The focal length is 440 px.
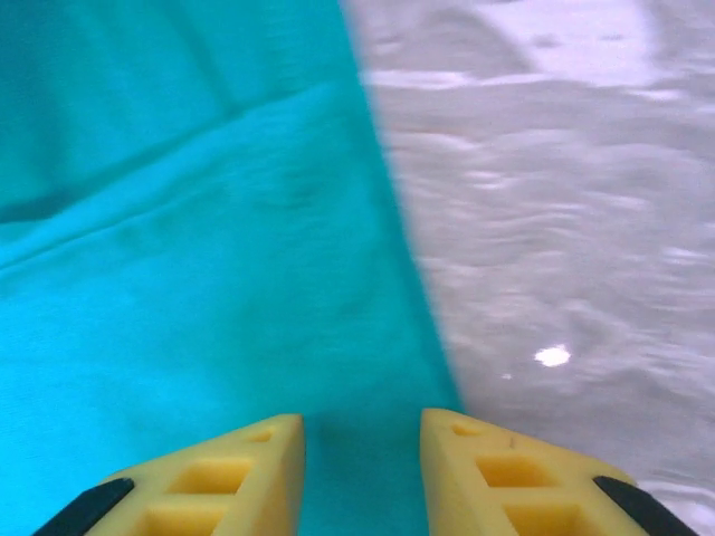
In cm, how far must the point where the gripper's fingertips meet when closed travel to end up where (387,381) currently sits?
1.3

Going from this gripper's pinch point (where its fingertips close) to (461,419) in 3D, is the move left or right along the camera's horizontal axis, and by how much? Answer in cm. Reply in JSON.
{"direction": "right", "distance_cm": 1.9}

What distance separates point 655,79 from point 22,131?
0.135 metres

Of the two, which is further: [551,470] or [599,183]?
[599,183]

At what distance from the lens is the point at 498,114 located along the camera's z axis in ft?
0.299

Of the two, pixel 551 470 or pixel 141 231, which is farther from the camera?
pixel 141 231

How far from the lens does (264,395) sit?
0.101 metres

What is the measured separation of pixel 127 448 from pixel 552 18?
137mm

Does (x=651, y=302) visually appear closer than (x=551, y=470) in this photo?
No

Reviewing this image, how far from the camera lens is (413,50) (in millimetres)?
90

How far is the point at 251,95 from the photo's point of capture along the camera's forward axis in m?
0.092

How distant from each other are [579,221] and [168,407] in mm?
103

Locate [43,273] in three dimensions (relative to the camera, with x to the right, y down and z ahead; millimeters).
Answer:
(-74, 1, 101)

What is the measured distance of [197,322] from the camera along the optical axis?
10.0cm

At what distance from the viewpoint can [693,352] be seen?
0.315ft

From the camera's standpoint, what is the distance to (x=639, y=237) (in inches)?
3.67

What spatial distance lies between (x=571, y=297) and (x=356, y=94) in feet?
0.211

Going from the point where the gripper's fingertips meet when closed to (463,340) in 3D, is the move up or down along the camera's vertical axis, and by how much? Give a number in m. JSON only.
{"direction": "up", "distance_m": 0.019}

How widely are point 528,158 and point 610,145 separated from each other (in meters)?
0.017

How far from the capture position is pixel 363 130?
0.304 feet

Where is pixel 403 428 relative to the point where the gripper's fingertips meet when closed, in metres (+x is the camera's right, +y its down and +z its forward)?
(0.009, 0.002, 0.009)

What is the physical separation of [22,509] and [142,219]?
8.2 cm

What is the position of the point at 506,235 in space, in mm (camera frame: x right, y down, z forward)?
(32, -7, 95)

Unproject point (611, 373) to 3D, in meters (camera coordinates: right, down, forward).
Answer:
(0.057, 0.024, 0.098)

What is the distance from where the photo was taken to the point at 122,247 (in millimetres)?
99
